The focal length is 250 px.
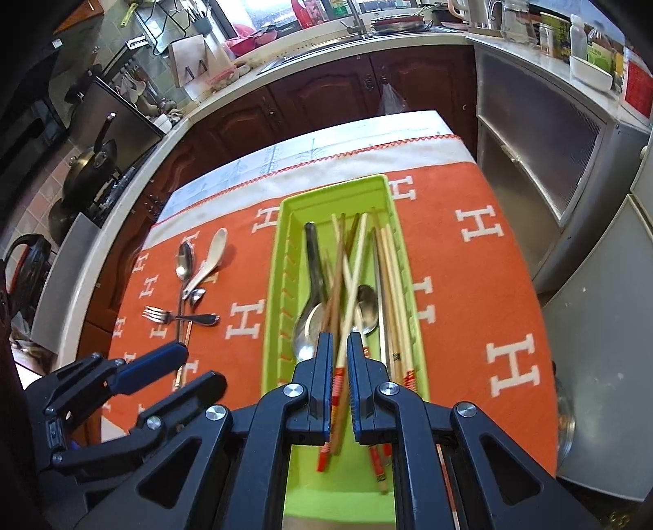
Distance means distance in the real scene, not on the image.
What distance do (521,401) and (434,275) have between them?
142 millimetres

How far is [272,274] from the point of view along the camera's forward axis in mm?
221

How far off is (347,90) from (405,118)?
0.496 metres

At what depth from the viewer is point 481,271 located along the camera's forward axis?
21.0 cm

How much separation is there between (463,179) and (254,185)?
32.8 cm

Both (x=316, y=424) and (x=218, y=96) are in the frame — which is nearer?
(x=316, y=424)

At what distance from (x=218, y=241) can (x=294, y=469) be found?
0.287m

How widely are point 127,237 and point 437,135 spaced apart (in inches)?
30.14

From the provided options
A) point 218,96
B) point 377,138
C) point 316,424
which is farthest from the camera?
point 218,96

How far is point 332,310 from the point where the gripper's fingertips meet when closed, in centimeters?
9.0

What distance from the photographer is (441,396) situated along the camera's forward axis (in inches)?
6.73

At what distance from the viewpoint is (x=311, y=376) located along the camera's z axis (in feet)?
0.295

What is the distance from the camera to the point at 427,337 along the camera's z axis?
19.9 centimetres

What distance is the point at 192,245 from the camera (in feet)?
1.225

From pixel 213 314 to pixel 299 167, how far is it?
0.864ft

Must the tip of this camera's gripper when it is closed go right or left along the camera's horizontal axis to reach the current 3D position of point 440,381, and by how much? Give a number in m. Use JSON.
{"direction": "right", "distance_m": 0.083}

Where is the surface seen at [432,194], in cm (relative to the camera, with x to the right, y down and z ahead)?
(11.4, -10.2, 27.1)

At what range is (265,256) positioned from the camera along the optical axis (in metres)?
0.301

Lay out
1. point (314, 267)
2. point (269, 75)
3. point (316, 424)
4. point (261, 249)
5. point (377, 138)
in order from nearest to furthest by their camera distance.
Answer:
point (316, 424)
point (314, 267)
point (261, 249)
point (377, 138)
point (269, 75)

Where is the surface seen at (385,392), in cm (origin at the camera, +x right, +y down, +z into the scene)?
(1.7, 3.9, 7.9)

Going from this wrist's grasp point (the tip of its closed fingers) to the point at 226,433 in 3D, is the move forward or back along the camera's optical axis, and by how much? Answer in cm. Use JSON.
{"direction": "back", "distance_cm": 7.0}

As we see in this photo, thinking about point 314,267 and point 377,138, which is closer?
point 314,267

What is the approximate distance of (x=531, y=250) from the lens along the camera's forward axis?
0.598 metres

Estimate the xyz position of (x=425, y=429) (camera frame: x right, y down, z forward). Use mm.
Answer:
(26, 44, 61)

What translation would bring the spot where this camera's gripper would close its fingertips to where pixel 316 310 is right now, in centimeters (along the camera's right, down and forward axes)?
(-2.0, -0.8, 10.3)

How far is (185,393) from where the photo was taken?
99 mm
